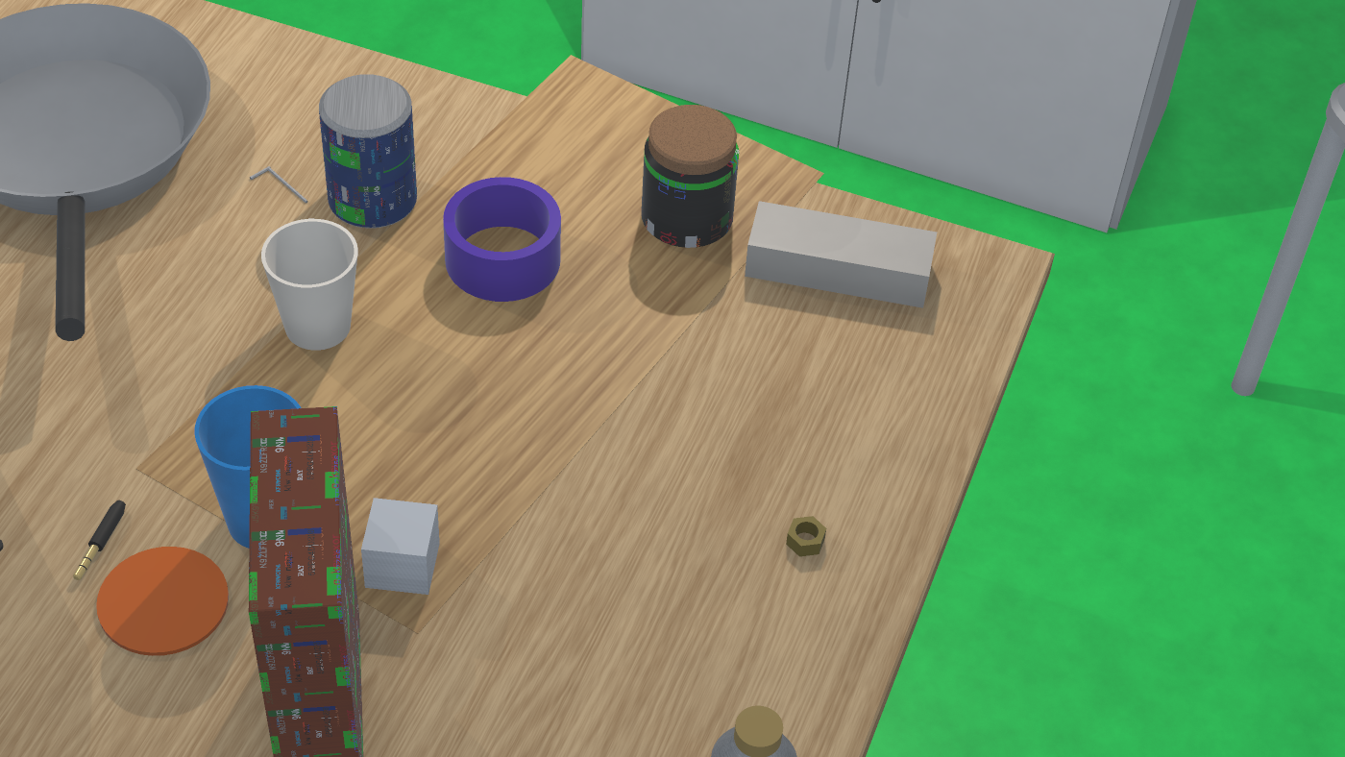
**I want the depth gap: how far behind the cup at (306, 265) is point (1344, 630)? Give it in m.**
Close to 0.69 meters.

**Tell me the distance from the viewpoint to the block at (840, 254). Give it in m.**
It's 1.80 meters away.

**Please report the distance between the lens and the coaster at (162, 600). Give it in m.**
Approximately 1.59 meters.

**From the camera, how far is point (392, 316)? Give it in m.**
1.78 meters from the camera.

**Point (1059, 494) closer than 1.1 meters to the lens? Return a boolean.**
false

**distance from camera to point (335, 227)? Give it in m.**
Its depth is about 1.73 meters.

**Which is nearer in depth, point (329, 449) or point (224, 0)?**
point (329, 449)

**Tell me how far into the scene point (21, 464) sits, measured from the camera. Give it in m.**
About 1.67 meters from the camera.

